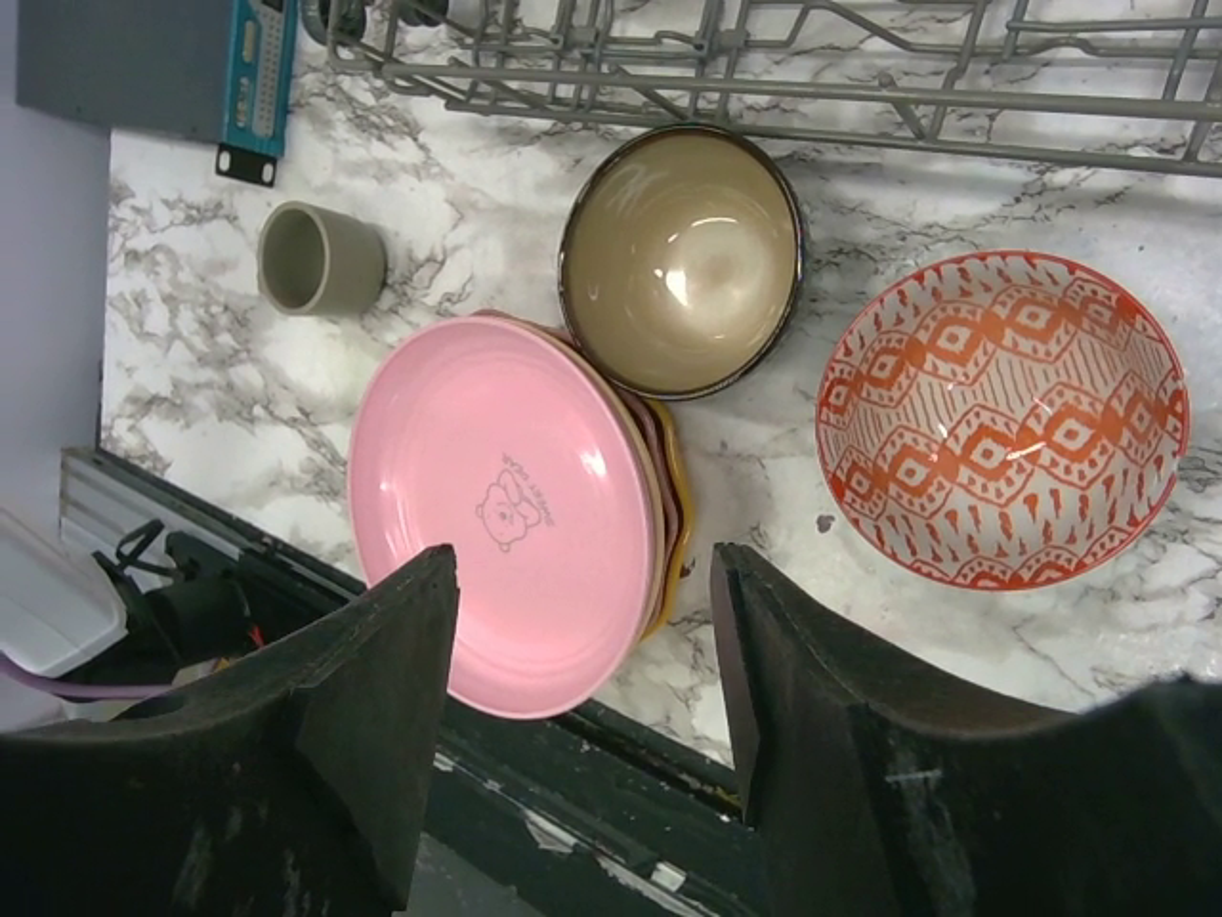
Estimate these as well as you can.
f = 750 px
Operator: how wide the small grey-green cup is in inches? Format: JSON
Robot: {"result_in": 3.0}
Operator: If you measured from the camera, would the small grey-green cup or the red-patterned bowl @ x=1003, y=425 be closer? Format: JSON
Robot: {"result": "red-patterned bowl"}
